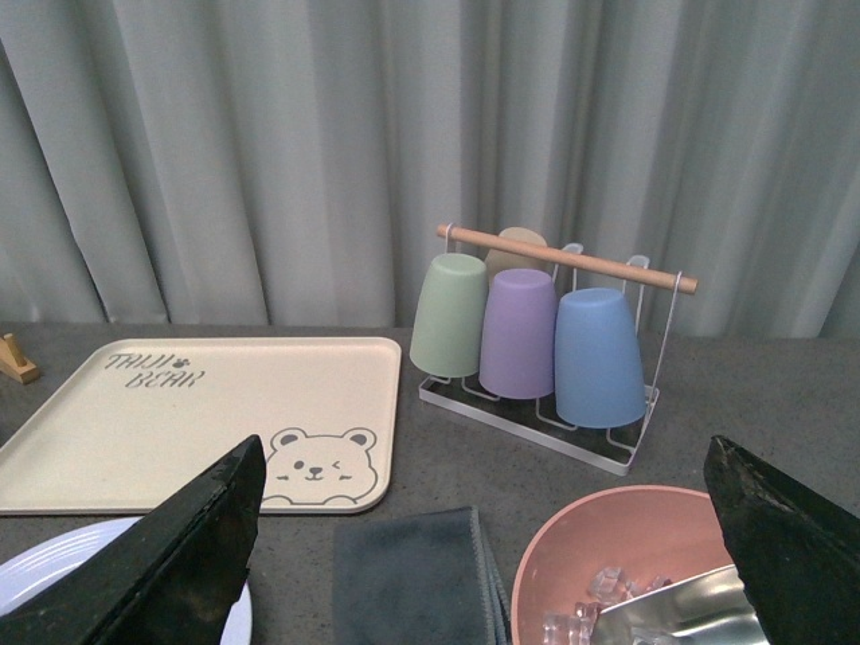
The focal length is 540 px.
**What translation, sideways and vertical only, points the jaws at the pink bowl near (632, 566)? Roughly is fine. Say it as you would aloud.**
Right by one hundred twenty-nine millimetres, down by two hundred fifty-two millimetres.

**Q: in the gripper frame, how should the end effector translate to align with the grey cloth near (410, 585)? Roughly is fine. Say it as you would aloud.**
Left by twenty-three millimetres, down by two hundred eighty-six millimetres.

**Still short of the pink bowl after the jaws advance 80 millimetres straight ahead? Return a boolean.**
True

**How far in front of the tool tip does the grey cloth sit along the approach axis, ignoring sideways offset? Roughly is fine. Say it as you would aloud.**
One hundred sixty-seven millimetres.

